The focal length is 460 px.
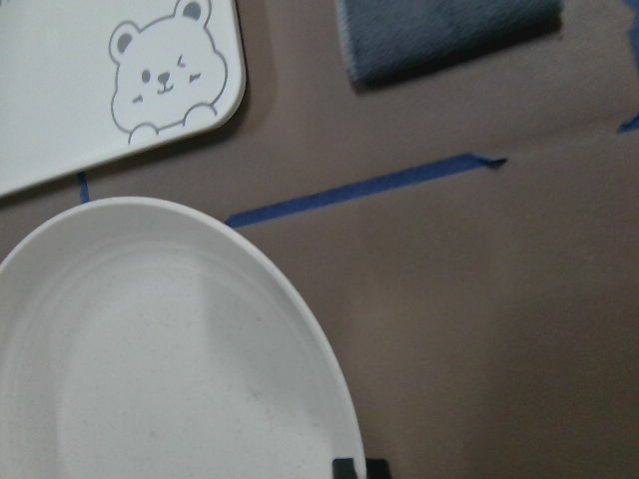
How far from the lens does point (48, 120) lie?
1.314 ft

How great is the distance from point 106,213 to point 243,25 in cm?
19.2

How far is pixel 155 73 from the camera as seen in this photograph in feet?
1.156

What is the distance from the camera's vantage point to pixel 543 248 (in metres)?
0.246

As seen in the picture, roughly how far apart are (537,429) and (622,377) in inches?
2.00

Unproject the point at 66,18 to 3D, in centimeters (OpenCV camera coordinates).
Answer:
(-21.8, -18.8, 39.3)

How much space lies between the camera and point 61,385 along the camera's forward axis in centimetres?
21.8

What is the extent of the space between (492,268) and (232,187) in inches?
7.11

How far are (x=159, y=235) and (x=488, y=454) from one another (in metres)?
0.213

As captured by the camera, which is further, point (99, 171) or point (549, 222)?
point (99, 171)

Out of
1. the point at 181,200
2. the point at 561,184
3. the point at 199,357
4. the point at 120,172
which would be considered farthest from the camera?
the point at 120,172

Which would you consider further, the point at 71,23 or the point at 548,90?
the point at 71,23

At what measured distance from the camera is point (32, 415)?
22.0 cm

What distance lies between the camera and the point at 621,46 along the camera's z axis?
23.1 centimetres

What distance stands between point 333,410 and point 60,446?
0.462ft

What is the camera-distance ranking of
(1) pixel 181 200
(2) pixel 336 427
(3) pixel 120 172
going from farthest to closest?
(3) pixel 120 172
(1) pixel 181 200
(2) pixel 336 427

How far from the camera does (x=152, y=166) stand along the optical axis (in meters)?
0.354

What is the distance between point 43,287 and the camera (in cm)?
21.0

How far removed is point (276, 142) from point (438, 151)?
0.109 metres

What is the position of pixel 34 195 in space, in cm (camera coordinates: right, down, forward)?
(-25.5, -3.8, 41.0)

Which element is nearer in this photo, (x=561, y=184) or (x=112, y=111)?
(x=561, y=184)

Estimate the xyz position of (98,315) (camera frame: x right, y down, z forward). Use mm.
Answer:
(-101, 36, 211)

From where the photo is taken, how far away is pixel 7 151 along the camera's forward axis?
42.2cm
